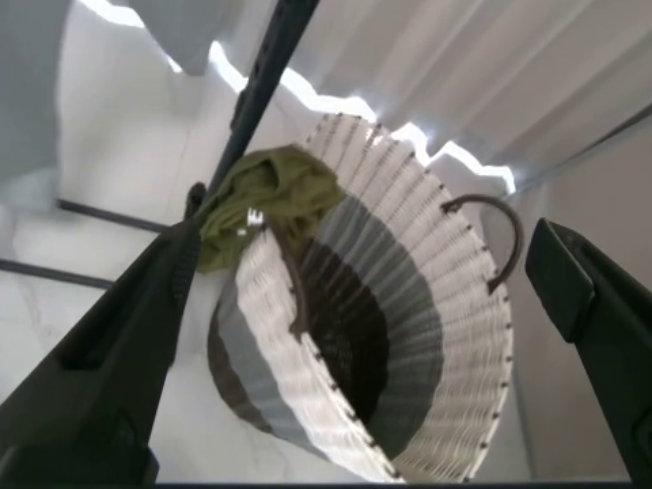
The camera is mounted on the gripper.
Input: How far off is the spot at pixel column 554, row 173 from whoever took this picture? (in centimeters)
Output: The z-distance from the camera to the spot at pixel column 554, row 173 is 126 cm.
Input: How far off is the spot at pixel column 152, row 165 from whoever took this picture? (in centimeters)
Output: The z-distance from the camera to the spot at pixel column 152, row 165 is 98 cm.
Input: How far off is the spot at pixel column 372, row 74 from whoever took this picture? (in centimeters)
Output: The z-distance from the camera to the spot at pixel column 372, row 74 is 123 cm.
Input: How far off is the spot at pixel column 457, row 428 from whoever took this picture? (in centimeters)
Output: The z-distance from the camera to the spot at pixel column 457, row 428 is 58 cm.
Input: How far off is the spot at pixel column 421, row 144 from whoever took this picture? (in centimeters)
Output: The z-distance from the camera to the spot at pixel column 421, row 144 is 144 cm.
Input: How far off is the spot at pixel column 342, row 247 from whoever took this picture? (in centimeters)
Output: The z-distance from the camera to the spot at pixel column 342, row 247 is 89 cm.
